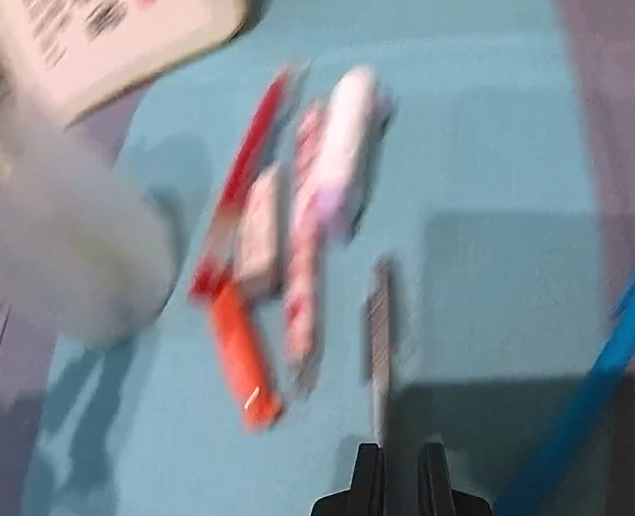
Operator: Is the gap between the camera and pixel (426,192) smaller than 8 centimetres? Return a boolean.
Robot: false
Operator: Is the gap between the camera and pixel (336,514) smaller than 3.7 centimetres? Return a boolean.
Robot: false
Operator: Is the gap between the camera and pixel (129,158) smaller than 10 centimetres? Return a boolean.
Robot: false
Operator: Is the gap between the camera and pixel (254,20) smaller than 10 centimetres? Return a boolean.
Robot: false
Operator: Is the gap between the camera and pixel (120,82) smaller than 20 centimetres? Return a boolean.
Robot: false
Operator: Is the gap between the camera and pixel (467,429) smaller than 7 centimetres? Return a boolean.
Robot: false
